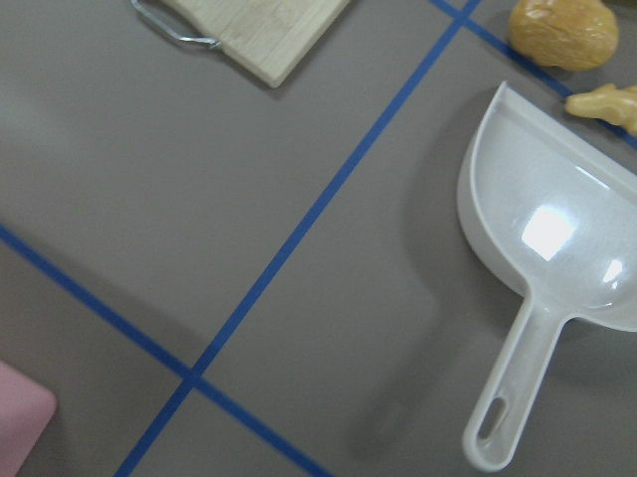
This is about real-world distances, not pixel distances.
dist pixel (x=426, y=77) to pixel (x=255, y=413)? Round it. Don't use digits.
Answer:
Thirty-three centimetres
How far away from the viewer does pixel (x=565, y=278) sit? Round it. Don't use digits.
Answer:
Forty-one centimetres
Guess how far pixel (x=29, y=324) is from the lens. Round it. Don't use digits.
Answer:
Thirty-eight centimetres
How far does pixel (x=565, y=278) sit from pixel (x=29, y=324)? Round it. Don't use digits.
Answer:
Forty-six centimetres
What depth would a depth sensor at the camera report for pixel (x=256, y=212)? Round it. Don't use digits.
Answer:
Forty centimetres
